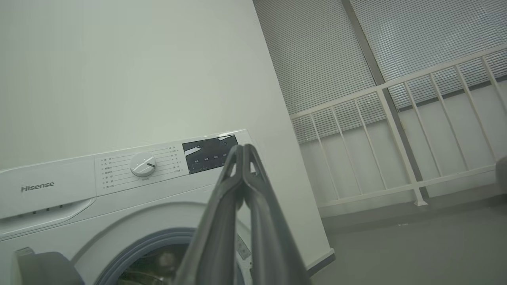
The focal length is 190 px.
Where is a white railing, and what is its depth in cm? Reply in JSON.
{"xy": [414, 184], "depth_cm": 158.7}
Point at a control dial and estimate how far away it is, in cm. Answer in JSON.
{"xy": [143, 163], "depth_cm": 45.4}
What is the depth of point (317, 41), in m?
1.936
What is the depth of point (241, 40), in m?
1.437
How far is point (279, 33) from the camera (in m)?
2.125
